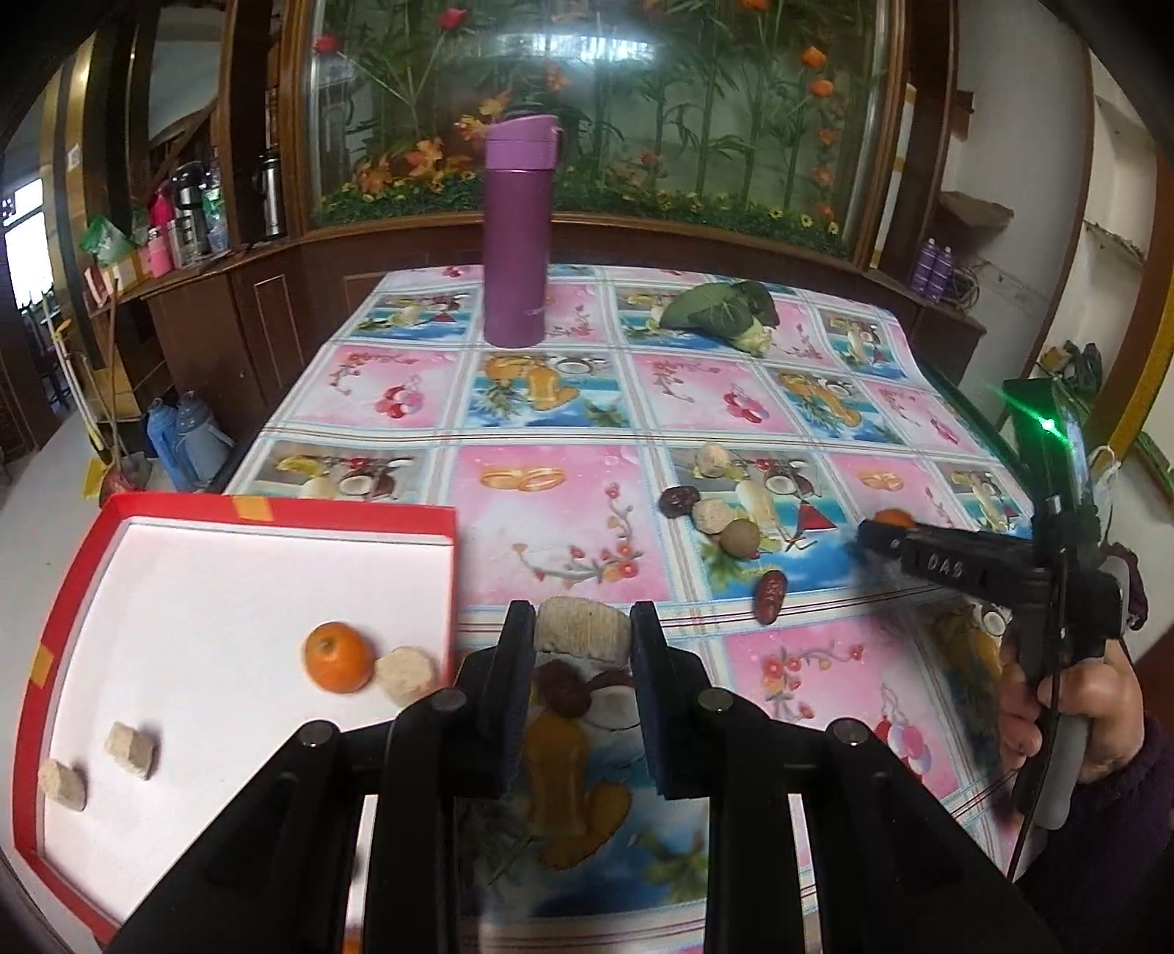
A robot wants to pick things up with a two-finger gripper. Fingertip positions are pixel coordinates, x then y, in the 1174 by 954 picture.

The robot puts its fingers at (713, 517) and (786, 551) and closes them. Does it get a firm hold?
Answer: No

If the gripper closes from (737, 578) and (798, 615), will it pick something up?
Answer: Yes

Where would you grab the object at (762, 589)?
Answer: [[734, 590], [795, 613]]

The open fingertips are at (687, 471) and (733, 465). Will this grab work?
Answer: Yes

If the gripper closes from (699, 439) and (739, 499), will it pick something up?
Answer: Yes

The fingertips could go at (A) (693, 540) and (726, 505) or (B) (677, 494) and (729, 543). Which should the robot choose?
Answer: A

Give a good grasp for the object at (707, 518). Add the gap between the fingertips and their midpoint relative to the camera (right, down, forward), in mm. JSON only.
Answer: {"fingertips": [[655, 489], [764, 561]], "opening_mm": 82, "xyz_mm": [76, 17, 265]}

